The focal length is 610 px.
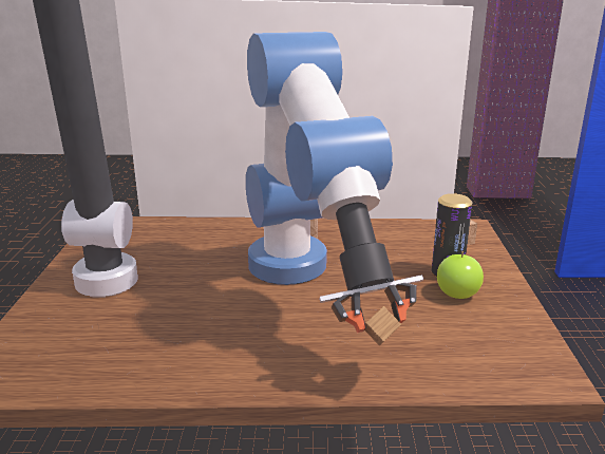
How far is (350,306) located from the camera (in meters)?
0.90

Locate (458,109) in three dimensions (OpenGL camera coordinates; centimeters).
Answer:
(38.0, 28.6, -145.3)

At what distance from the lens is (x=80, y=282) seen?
926 millimetres

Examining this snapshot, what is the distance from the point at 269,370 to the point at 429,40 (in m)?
0.93

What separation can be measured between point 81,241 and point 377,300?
1.447 ft

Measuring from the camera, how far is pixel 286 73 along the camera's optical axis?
2.632 ft

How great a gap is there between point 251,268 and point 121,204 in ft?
0.72

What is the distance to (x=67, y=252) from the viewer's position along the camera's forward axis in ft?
3.51

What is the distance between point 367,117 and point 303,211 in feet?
0.71

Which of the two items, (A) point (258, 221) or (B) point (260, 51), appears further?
(A) point (258, 221)

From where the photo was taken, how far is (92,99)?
32.78 inches

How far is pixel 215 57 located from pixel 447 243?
76.4 cm

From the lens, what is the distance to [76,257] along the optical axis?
1054 millimetres

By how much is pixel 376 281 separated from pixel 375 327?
53mm

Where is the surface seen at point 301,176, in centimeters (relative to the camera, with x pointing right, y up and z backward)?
(-0.1, 6.2, -75.5)

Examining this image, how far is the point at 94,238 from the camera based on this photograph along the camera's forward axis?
2.958 ft

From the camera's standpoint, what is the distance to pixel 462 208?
3.001ft

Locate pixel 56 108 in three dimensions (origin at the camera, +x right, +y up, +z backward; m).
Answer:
(-0.322, 0.157, -0.828)

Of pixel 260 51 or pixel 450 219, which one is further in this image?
pixel 450 219

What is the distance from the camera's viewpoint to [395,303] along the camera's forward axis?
27.69 inches
